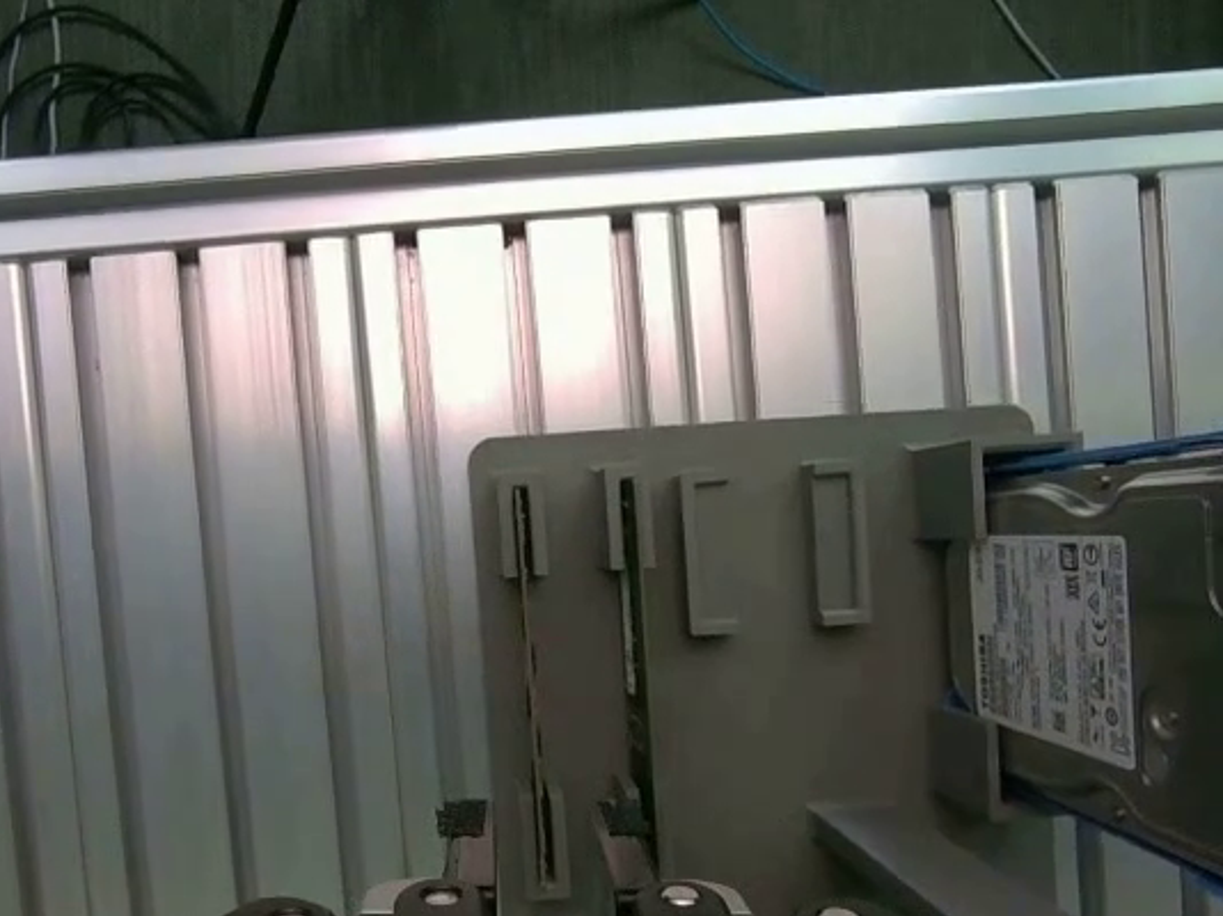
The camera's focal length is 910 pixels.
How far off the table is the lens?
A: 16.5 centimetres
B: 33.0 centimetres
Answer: B
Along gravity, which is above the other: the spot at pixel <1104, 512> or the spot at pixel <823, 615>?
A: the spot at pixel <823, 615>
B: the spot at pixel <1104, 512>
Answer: B
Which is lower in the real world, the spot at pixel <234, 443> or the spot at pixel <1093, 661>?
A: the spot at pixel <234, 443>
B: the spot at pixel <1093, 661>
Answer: A
